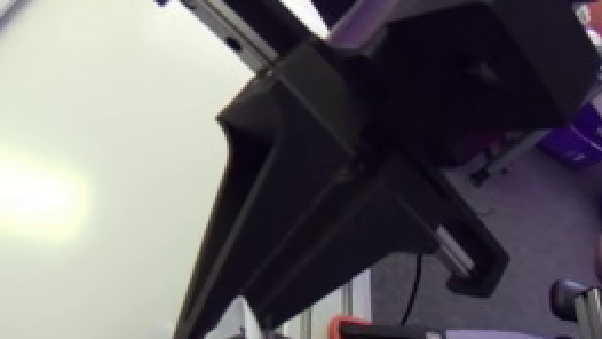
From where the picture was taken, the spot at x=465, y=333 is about 73.6 cm away.
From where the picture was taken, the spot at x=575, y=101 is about 12.3 cm away.
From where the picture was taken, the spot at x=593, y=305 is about 58.3 cm away.
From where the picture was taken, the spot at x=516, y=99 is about 13.1 cm away.
